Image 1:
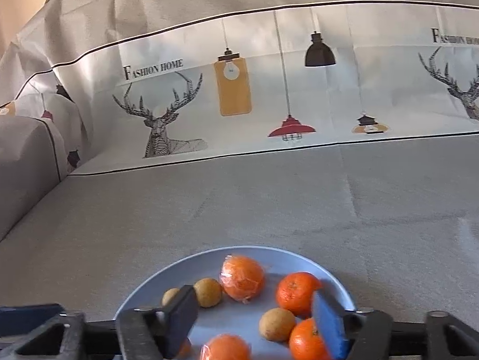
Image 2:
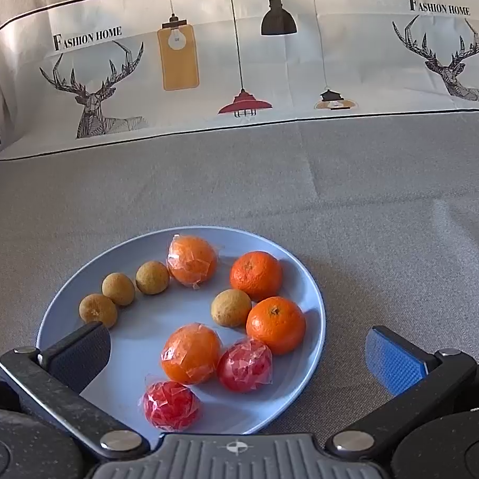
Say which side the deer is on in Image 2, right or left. left
